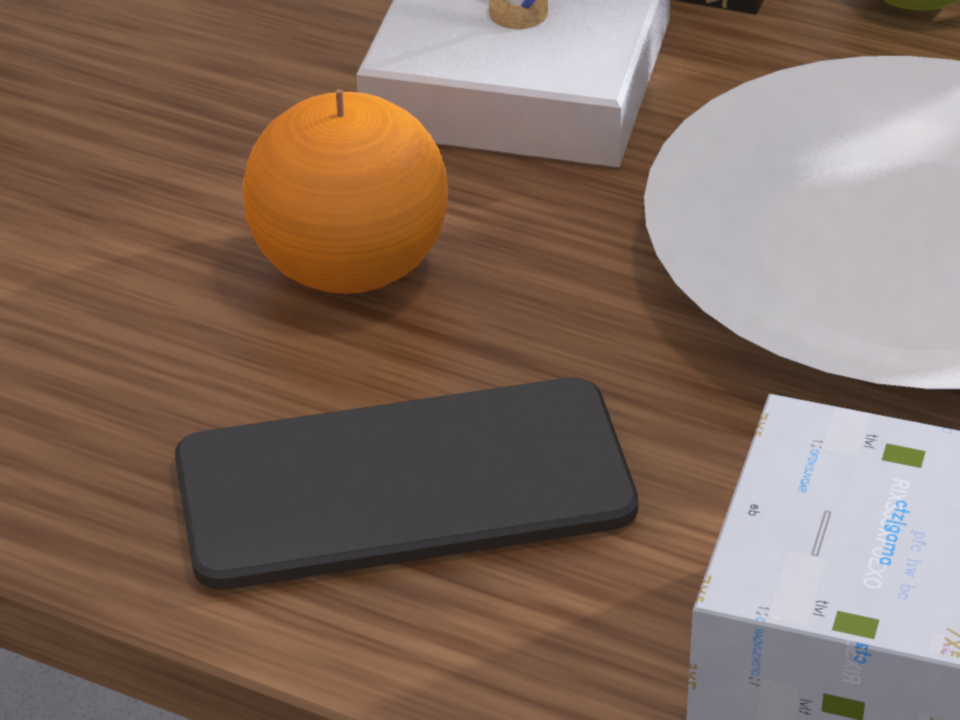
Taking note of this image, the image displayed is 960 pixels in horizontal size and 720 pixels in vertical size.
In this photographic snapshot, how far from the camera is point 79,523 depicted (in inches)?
32.24

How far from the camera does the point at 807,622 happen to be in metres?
0.689

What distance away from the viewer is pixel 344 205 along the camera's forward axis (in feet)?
2.824

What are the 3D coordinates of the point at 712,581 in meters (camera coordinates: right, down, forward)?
(0.065, 0.062, 0.702)

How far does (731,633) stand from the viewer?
69.6 cm

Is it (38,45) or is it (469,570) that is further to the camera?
(38,45)

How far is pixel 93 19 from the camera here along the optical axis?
1.047m

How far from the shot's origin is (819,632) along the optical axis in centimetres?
68.6

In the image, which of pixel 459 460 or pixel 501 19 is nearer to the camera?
pixel 459 460

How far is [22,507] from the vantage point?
0.825m

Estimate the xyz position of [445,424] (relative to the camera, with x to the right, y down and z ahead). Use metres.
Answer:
(-0.012, 0.022, 0.840)

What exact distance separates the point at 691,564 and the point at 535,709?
0.259ft

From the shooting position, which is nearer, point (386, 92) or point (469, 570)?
point (469, 570)

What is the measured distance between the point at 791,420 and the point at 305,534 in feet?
0.531

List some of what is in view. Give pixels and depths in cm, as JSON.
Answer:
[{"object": "phone", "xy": [401, 482], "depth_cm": 81.9}]

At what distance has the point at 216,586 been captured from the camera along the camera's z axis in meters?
0.792

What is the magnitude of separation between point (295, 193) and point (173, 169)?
0.117 m

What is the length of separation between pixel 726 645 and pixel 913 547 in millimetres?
61
